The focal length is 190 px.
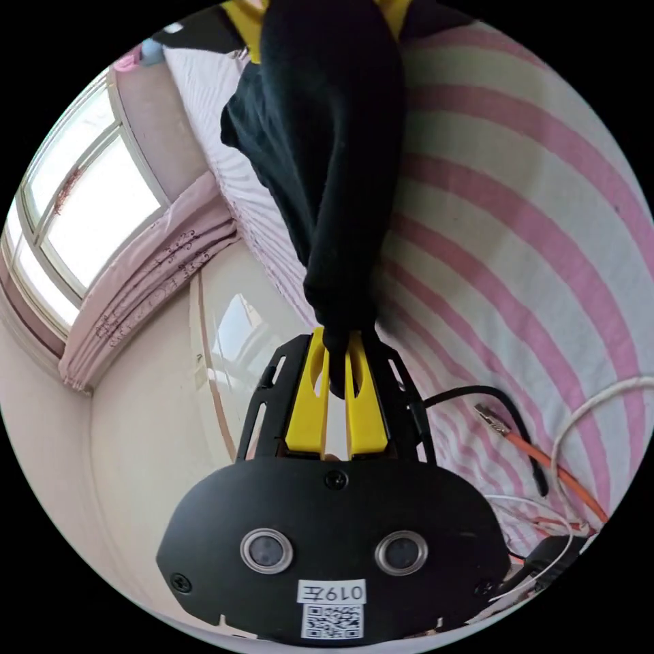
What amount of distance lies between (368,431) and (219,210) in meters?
1.67

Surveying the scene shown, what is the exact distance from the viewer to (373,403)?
0.252 ft

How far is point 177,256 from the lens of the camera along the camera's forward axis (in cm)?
107.8

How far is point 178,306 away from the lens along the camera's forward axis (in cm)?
109.1

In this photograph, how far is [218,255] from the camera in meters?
1.26

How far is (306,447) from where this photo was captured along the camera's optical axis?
6.1 centimetres

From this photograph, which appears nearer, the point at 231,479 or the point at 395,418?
the point at 231,479

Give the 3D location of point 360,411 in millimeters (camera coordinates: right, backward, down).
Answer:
(12, -74, 33)

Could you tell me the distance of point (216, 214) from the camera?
1.14 meters

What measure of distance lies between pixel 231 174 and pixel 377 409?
3.250 ft

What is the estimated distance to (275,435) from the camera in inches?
2.52

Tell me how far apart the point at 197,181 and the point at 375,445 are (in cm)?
169.5

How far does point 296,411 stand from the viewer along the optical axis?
7.3cm

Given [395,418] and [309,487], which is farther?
[395,418]

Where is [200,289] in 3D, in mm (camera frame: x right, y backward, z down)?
(-890, -1118, -291)

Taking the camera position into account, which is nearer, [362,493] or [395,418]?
[362,493]

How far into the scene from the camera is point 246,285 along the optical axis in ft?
3.23

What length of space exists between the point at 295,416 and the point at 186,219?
1.62m

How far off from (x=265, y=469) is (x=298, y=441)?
0.02 metres

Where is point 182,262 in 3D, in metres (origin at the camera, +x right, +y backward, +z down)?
(-1.121, -1.142, -0.523)

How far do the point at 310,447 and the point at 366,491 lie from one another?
0.03 m
